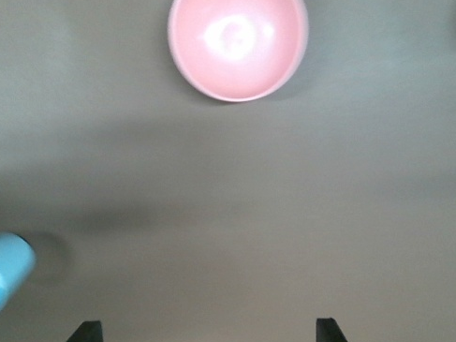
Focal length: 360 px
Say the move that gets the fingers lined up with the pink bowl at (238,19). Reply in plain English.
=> To point right at the pink bowl at (238,19), I need to shift 16 mm right and 221 mm up.
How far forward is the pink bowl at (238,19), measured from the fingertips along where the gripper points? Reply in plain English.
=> Along the tool axis, the pink bowl at (238,19) sits beyond the tool tip by 261 mm.
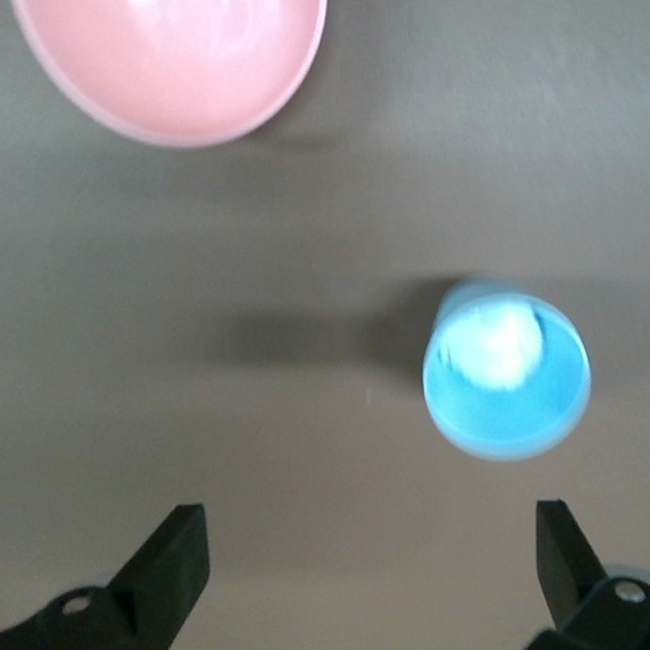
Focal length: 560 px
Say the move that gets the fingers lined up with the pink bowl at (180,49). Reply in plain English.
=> To point right at the pink bowl at (180,49), I need to shift 106 mm left and 176 mm up.
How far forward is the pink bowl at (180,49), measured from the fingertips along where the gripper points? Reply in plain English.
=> Along the tool axis, the pink bowl at (180,49) sits beyond the tool tip by 144 mm.
